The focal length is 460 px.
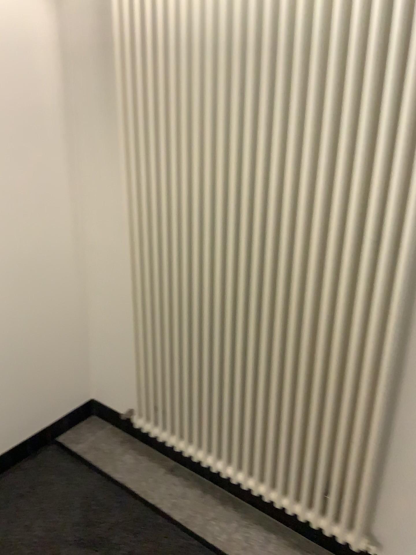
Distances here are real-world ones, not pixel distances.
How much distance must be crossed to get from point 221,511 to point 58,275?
117cm

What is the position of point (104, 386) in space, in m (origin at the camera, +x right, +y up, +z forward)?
(-0.50, -0.55, 2.23)

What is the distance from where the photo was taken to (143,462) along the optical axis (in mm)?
2018

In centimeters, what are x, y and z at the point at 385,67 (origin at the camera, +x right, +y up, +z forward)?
(40, 46, 105)

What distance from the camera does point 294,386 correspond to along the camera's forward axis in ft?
4.81

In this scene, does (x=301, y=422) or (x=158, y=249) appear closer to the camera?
(x=301, y=422)

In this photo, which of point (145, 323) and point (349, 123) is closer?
point (349, 123)

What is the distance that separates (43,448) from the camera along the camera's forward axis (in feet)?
6.82

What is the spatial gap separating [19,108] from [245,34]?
0.91 m

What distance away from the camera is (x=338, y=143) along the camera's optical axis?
3.79ft

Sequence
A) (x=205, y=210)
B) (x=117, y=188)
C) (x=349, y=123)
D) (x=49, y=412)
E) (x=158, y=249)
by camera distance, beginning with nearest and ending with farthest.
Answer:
(x=349, y=123)
(x=205, y=210)
(x=158, y=249)
(x=117, y=188)
(x=49, y=412)

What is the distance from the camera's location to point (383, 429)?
1.41 metres

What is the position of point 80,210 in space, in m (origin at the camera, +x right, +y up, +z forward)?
(-0.54, 0.26, 1.99)

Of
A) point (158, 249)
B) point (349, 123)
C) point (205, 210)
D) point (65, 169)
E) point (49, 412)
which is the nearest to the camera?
point (349, 123)

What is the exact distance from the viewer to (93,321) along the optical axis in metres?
2.15

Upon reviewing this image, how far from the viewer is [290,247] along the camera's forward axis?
134cm

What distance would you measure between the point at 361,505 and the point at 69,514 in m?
1.07

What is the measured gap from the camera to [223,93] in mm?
1316

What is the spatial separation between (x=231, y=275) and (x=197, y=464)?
0.89 meters

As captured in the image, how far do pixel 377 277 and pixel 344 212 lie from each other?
19 cm

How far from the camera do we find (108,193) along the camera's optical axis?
1.84 meters

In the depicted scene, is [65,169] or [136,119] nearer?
[136,119]

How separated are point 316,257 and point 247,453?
0.80 metres
